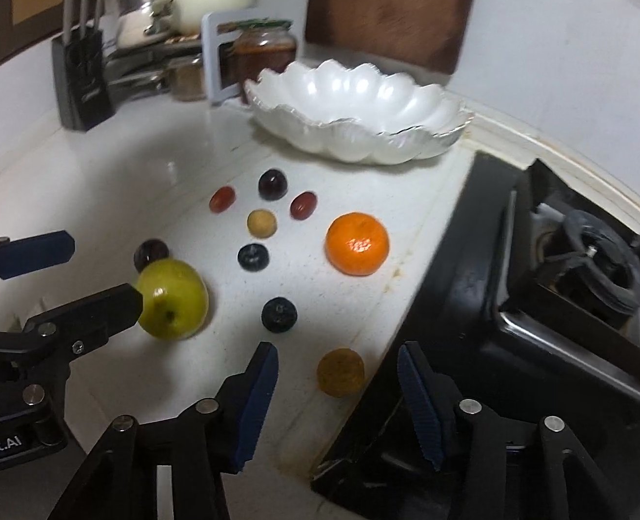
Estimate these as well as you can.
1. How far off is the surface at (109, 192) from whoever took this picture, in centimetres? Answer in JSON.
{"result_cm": 27.9}
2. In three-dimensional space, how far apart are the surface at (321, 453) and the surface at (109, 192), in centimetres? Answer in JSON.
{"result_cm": 33.5}
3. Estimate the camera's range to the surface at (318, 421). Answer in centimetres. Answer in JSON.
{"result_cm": 14.5}
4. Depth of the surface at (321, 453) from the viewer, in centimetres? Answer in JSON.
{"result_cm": 13.2}
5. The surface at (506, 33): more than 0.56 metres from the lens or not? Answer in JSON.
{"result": false}
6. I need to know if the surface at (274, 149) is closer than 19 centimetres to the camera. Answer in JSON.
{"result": false}
